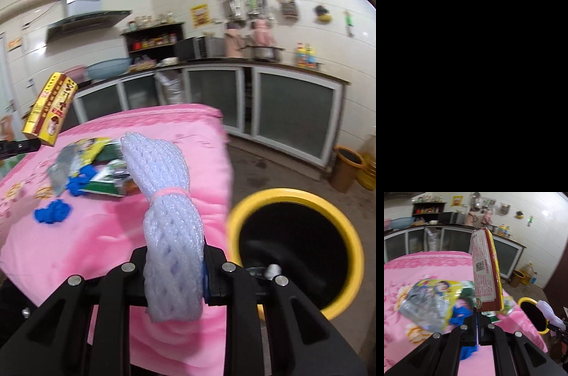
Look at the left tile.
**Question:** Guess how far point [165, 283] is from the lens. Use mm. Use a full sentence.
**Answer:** Measured from the camera, point [165, 283] is 65 mm away.

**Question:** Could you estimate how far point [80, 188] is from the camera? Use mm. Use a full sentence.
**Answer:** The distance from the camera to point [80, 188] is 286 mm.

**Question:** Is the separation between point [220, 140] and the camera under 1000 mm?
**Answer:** yes

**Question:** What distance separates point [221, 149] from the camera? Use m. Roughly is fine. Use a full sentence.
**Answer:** Seen from the camera, point [221, 149] lies at a depth of 0.47 m.

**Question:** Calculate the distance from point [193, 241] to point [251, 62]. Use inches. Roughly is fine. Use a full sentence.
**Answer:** The vector from point [193, 241] to point [251, 62] has a length of 51 in.

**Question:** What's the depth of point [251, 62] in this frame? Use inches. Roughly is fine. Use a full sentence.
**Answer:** In camera coordinates, point [251, 62] has a depth of 37 in.

